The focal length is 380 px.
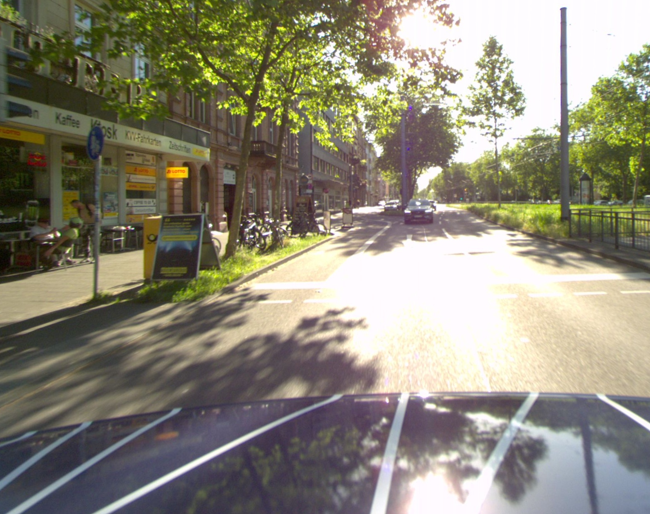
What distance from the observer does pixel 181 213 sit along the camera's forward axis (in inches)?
684

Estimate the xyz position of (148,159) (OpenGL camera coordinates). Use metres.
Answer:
(-6.34, 3.68, -15.48)

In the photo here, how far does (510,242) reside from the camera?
14.1 meters

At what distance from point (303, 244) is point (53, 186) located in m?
7.29

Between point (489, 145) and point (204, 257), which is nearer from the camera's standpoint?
point (204, 257)

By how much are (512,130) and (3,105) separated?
26353 millimetres

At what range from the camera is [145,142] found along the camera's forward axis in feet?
40.4

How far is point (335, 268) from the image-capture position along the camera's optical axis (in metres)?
9.98

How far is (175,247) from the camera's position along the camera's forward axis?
776 centimetres

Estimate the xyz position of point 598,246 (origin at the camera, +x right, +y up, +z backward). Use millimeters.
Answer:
(8665, 218, -10712)

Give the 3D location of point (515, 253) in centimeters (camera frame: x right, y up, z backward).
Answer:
(612, 3, -1141)

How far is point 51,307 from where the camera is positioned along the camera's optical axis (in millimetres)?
7844

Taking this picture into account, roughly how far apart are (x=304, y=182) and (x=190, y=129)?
16614 millimetres

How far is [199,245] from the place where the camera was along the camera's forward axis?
7.91 metres

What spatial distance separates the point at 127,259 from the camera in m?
12.9

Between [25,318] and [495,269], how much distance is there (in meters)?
9.02

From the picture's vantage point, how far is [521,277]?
8070 mm

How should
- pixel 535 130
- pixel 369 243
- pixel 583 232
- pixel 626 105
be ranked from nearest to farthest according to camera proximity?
pixel 583 232 → pixel 369 243 → pixel 626 105 → pixel 535 130

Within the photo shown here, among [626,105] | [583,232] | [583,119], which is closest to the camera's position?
[583,232]

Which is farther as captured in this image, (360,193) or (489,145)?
(360,193)

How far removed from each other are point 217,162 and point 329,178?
26.4m

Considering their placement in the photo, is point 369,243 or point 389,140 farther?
point 389,140

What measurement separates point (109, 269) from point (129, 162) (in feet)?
16.0
